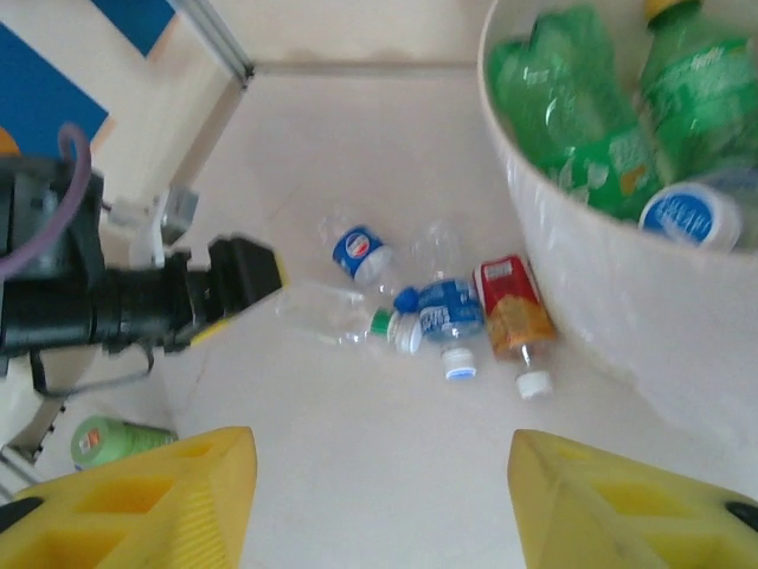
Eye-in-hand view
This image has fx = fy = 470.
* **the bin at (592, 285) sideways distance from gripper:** Right: 9.1 cm.
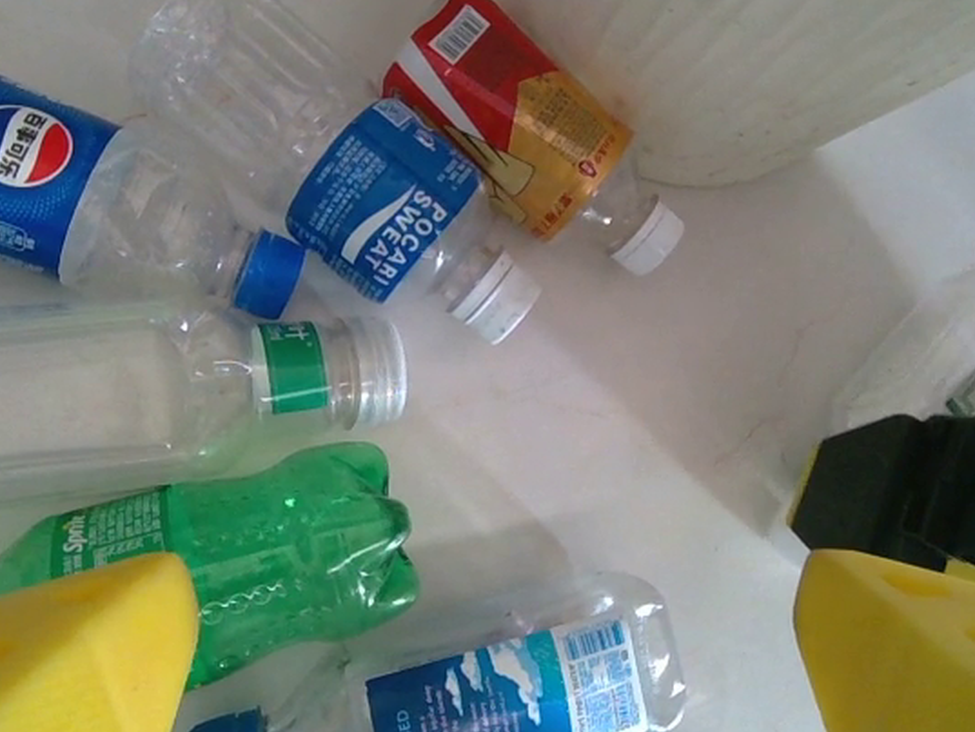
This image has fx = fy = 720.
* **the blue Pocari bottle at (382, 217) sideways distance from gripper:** Left: 3.6 cm.
